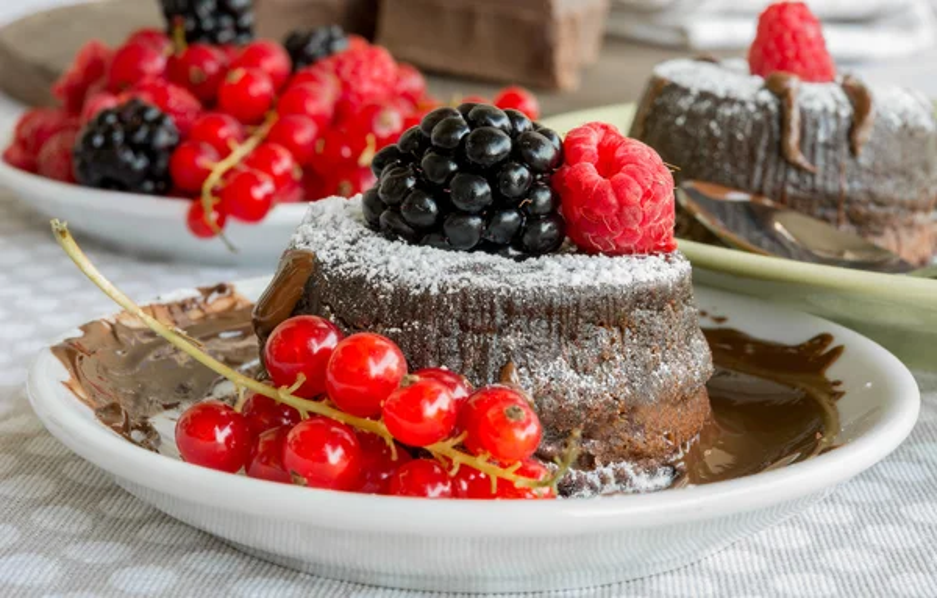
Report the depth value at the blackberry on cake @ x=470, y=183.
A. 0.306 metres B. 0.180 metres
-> A
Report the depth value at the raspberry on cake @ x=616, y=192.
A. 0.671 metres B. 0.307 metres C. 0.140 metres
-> B
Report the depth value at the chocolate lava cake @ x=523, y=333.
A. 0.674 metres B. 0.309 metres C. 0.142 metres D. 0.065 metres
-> B
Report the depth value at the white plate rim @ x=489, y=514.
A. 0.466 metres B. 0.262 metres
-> B
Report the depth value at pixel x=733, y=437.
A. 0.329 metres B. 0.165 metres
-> A
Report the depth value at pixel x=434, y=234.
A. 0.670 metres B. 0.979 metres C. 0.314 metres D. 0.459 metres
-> C
